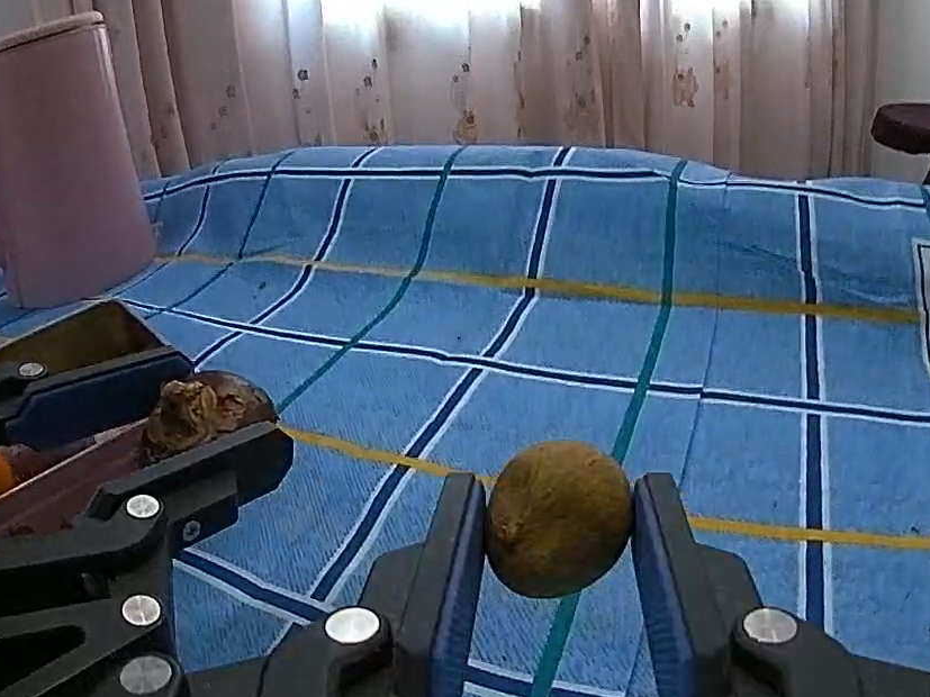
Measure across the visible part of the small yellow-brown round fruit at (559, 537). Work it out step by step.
Actual size ~ 2.7 cm
Edges: (559, 441), (559, 597)
Apparent size = 597 - 441 = 156 px
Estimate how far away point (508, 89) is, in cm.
137.6
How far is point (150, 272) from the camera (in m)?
0.473
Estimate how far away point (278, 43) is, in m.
1.045
